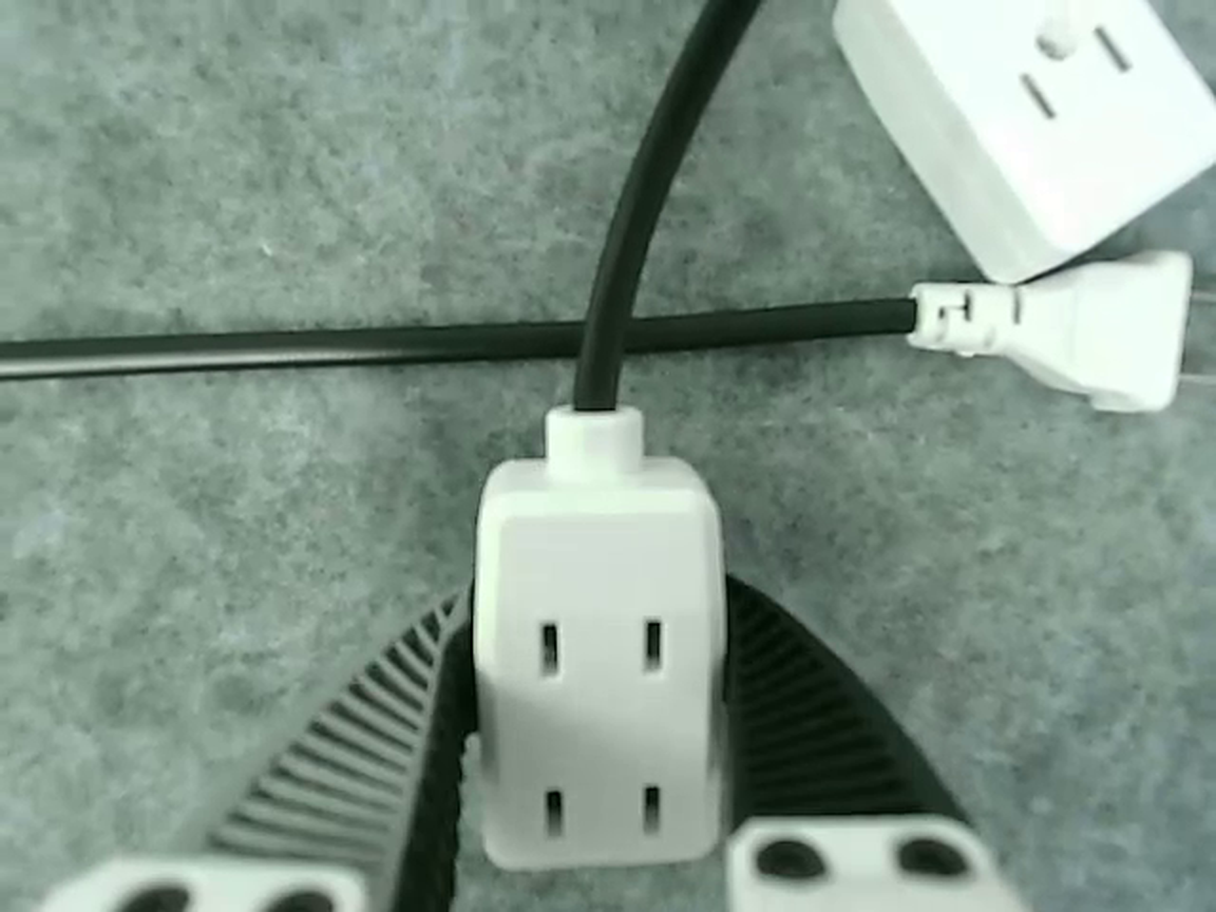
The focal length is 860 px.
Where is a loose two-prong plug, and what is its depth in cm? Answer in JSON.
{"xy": [1074, 333], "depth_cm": 12.6}
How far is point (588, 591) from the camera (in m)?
0.100
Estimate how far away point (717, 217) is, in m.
0.130
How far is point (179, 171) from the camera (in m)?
0.121
